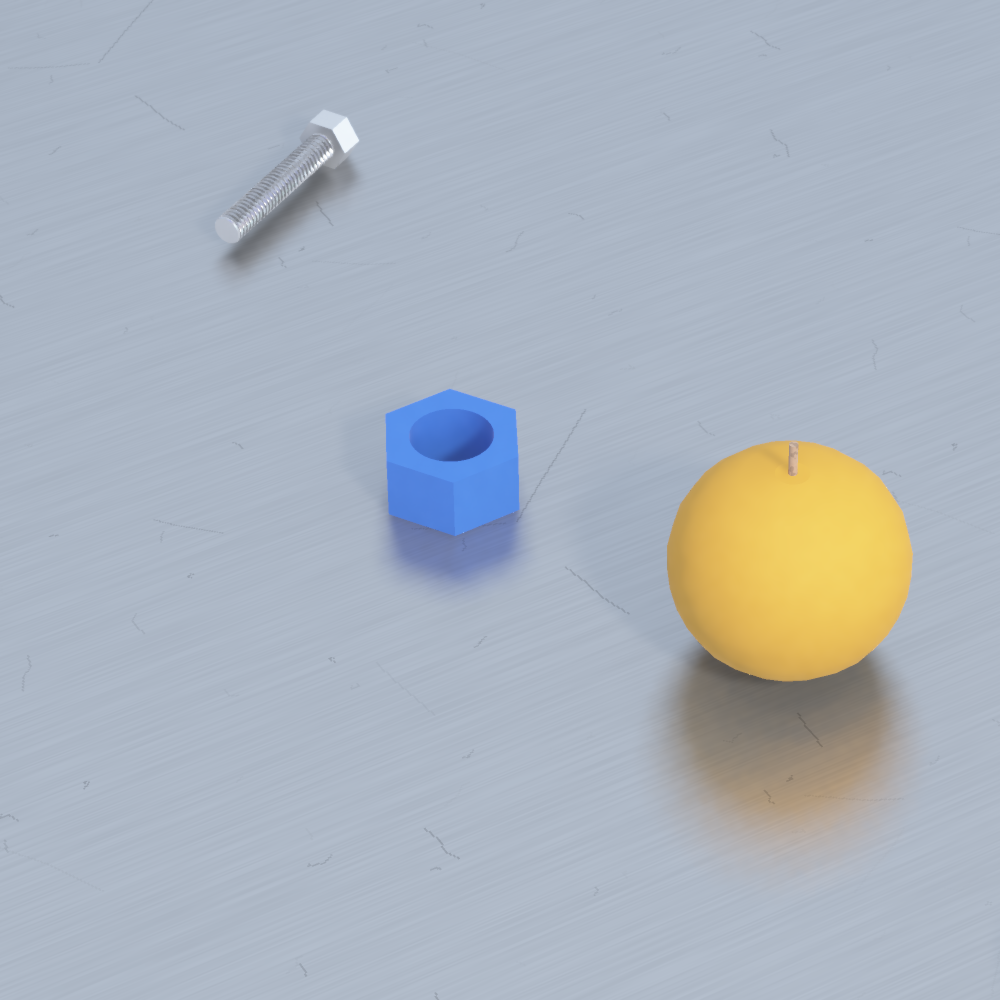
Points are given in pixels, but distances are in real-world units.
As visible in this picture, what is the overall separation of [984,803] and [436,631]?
166 millimetres

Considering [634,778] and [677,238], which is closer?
[634,778]

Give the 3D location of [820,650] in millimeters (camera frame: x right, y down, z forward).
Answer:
(87, 41, 1075)

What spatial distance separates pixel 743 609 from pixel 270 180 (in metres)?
0.284

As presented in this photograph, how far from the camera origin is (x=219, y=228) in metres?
1.266

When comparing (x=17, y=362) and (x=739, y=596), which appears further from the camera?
(x=17, y=362)

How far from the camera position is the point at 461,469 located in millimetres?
1150

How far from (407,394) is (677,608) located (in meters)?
0.150

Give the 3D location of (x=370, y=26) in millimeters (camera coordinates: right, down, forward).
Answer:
(-45, -164, 1372)

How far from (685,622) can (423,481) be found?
0.101 metres

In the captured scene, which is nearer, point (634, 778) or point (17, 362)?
point (634, 778)

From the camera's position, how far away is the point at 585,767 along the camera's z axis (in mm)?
1081

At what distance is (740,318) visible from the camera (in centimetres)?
123.8

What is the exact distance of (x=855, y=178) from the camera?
4.251 ft

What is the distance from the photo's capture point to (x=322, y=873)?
1.051 m

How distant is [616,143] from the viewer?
51.72 inches

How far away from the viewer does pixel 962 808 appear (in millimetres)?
1066
